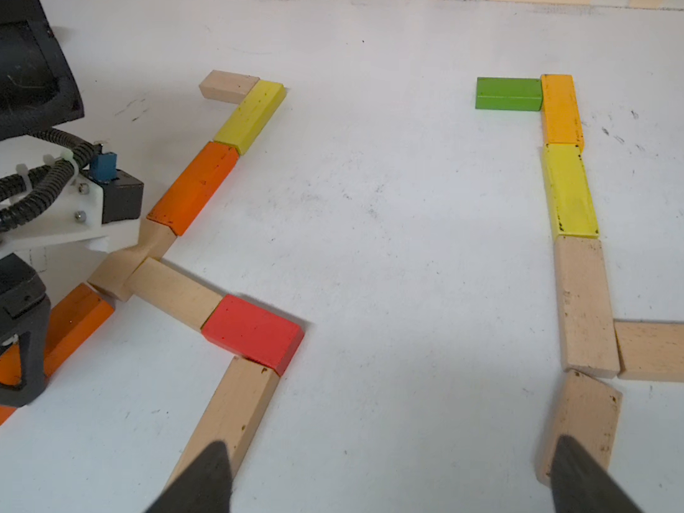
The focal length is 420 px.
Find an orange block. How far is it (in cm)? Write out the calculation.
Location: (211, 166)
Endpoints: (165, 225), (225, 144)
Span in the image = √((225 − 165)² + (225 − 144)²) = 101 px
Actual span ≈ 9.2 cm
Distance from the camera = focal length × actual span / span in the image = 420 × 9.2 / 101 = 38.3 cm
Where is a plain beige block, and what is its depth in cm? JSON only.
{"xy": [683, 352], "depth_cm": 25.7}
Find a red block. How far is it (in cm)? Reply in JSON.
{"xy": [244, 329], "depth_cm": 28.1}
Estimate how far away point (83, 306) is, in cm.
30.1
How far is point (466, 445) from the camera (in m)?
0.241
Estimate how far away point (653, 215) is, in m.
0.330
